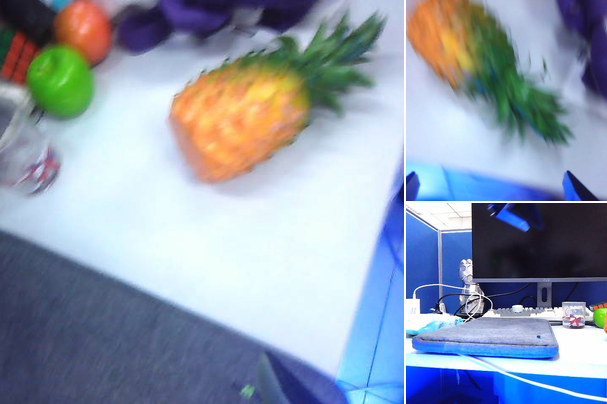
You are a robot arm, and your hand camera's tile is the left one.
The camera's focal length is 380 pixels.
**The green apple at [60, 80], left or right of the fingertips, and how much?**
9.9 cm left, roughly.

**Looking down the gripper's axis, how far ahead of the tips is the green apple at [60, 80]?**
Approx. 39.5 cm.

